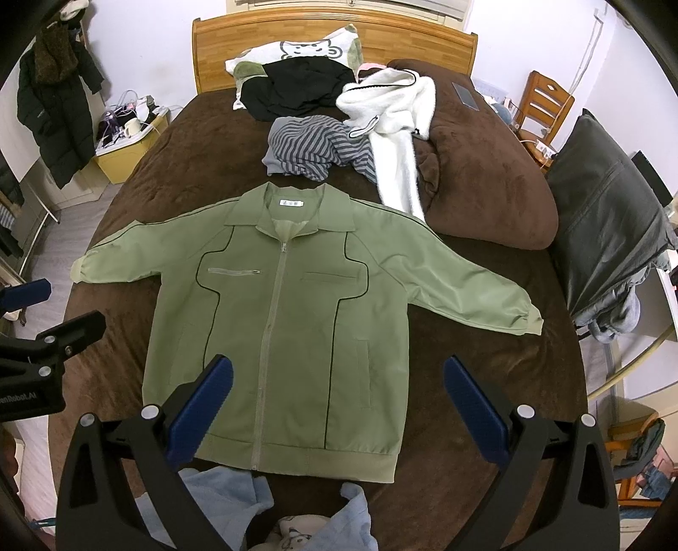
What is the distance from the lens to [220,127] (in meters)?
0.825

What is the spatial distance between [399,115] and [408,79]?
0.117m

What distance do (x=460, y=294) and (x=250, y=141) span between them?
0.815 m

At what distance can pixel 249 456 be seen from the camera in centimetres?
36.2

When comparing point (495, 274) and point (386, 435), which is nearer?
point (386, 435)

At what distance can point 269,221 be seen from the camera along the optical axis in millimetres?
597

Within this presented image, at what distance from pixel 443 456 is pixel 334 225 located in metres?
0.550

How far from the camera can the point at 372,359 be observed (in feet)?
1.520

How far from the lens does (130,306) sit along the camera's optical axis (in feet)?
1.537

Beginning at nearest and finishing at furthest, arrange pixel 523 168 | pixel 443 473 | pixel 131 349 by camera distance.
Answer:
pixel 443 473
pixel 131 349
pixel 523 168

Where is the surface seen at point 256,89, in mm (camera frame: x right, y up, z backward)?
(-357, 843, -871)

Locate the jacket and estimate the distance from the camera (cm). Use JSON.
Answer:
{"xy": [288, 305], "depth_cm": 50.7}

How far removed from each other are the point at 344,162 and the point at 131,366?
2.516ft

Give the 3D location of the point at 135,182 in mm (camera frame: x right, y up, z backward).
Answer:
(-699, 342, -652)

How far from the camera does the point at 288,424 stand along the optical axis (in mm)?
399

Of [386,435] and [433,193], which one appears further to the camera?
[433,193]

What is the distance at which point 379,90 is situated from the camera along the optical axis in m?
0.588

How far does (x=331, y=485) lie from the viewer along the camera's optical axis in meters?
0.352
